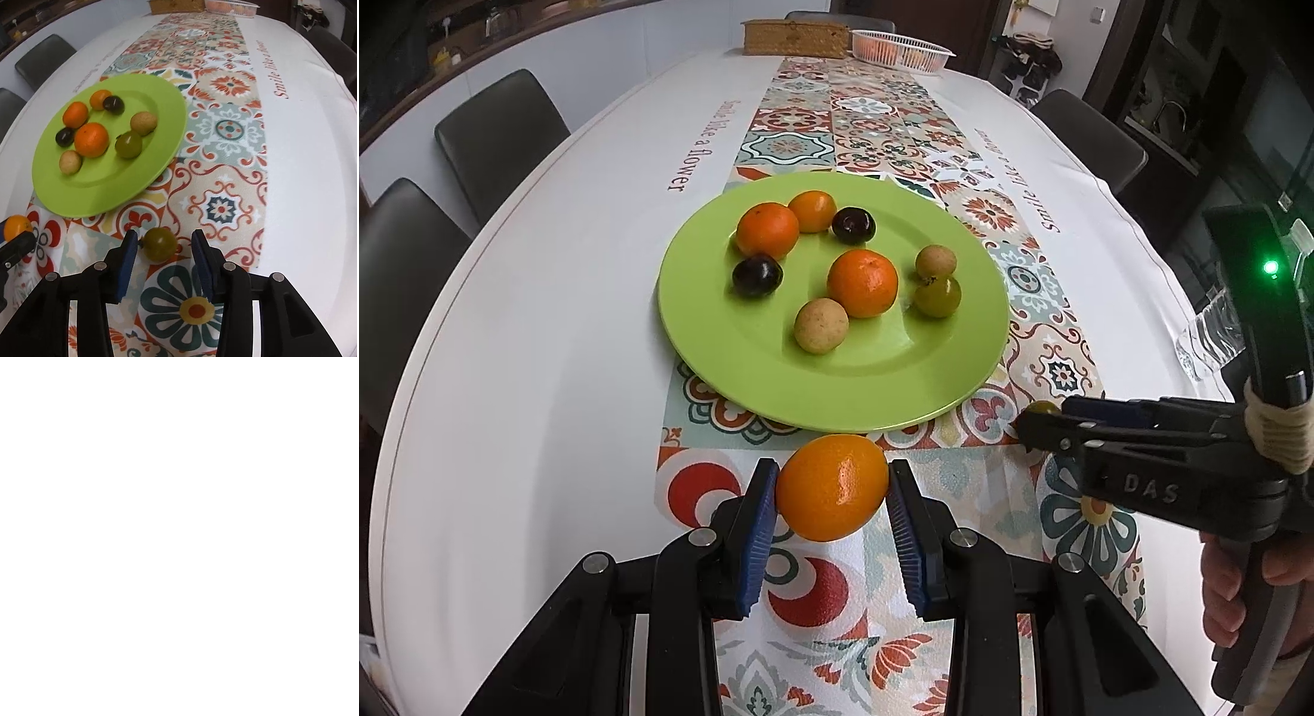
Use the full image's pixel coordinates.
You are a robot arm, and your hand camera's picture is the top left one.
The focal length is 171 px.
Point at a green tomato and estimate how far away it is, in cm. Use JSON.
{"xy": [160, 244], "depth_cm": 12.1}
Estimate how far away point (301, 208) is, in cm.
12.8
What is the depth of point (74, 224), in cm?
16.5
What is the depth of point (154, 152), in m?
0.158
